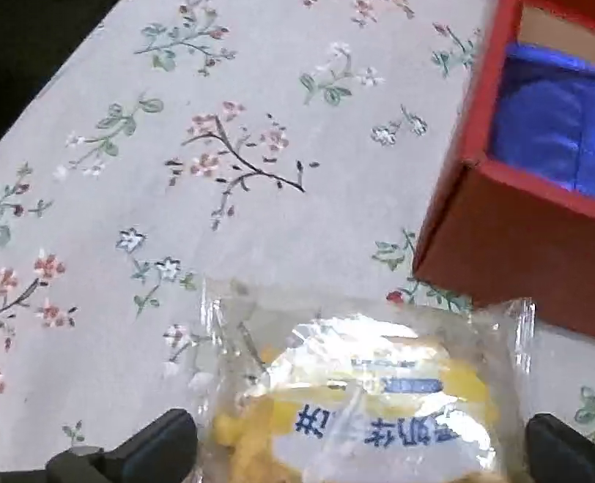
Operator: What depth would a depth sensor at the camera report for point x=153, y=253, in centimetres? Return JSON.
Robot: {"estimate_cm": 18.6}
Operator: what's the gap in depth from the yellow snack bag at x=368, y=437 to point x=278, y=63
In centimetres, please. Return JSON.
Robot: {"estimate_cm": 10.2}
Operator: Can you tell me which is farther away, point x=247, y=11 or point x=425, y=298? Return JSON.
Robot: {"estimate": "point x=247, y=11"}
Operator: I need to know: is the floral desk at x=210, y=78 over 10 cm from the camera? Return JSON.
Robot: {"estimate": true}
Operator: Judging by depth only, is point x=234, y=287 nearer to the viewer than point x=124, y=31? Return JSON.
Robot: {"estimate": true}
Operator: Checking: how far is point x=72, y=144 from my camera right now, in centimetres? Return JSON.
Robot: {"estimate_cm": 20.8}
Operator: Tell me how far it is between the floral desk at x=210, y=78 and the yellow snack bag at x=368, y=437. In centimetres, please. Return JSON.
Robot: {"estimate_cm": 16.0}
